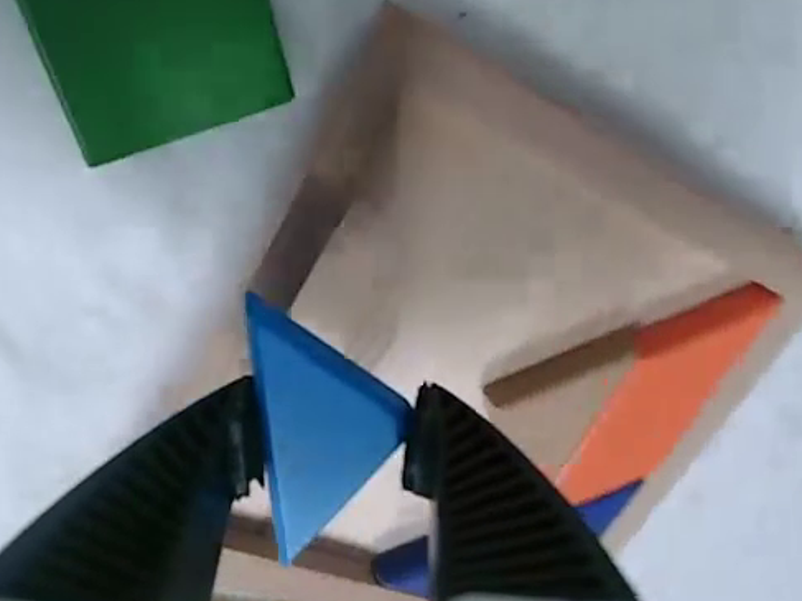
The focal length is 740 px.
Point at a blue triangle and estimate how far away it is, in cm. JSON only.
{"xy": [333, 420], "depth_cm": 11.0}
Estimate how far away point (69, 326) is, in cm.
13.5
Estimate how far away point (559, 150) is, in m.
0.14
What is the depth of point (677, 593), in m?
0.24
